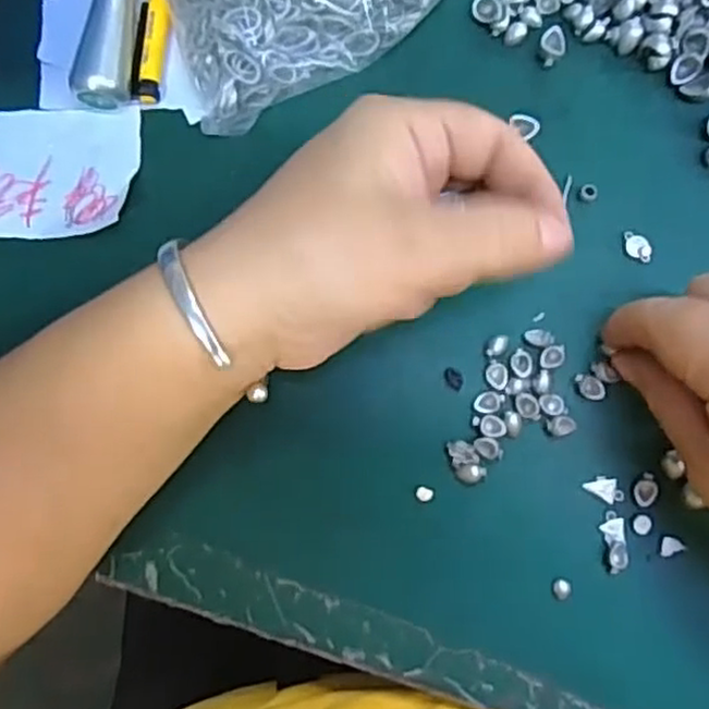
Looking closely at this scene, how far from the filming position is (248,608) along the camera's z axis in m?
0.278

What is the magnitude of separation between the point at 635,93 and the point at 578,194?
0.046 meters

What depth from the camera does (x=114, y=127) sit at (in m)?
0.294

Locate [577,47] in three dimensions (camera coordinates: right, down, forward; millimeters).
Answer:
(86, -119, 288)

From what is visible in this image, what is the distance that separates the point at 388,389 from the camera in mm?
280

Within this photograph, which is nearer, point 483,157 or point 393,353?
point 483,157

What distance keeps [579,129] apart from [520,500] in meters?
0.141

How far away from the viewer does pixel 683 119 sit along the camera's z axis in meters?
0.283

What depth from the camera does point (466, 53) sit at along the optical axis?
29.4 cm

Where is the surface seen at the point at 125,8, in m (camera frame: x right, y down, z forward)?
(-0.088, -0.134, 0.286)

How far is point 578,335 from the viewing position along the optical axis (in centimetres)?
27.9

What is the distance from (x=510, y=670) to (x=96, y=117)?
10.22 inches

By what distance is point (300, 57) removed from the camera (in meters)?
0.286

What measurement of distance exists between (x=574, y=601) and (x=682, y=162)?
166 mm

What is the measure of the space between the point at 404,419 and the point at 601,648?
10.5 centimetres

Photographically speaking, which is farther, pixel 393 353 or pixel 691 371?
pixel 393 353

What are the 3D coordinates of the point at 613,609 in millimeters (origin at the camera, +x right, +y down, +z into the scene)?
(91, 89, 268)

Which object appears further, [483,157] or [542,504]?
[542,504]

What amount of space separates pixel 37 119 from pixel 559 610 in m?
0.272

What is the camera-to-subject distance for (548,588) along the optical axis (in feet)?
0.889

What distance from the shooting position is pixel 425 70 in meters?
0.296
